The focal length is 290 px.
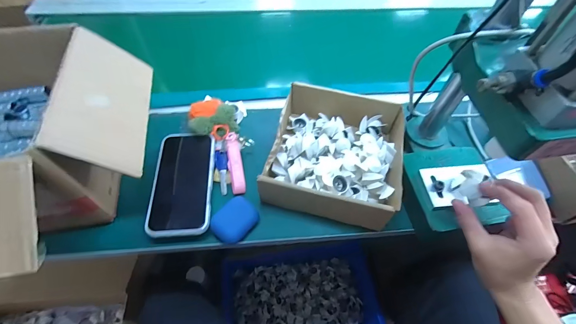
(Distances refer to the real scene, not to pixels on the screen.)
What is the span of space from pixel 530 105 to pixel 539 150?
4.0cm

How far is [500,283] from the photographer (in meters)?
0.34

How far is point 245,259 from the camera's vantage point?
3.395 feet

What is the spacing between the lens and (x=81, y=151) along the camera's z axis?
318mm

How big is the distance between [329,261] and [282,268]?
17.6 centimetres

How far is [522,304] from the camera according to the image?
340 mm

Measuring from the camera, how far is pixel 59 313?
0.77m

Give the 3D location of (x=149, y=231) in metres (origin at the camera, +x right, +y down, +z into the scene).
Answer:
(-0.182, 0.092, 0.388)

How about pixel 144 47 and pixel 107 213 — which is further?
pixel 144 47

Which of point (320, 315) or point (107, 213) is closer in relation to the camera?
point (107, 213)

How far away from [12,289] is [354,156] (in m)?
0.97

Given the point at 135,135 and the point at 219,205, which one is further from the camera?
the point at 219,205

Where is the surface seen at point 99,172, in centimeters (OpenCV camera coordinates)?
(-24.9, 1.5, 38.9)

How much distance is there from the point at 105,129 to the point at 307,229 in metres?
0.30

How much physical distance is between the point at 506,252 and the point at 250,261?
838 millimetres

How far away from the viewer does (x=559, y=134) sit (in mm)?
253

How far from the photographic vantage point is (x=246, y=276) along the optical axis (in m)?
1.02

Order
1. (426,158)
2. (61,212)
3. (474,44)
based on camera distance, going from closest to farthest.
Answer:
(474,44), (61,212), (426,158)

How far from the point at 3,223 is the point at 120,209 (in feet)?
0.55

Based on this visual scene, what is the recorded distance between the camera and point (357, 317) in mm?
987

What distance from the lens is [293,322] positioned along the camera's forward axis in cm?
93.6

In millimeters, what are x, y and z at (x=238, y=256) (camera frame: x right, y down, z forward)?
(-173, 331, 1032)

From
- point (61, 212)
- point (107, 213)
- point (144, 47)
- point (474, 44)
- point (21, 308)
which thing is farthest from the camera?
point (144, 47)
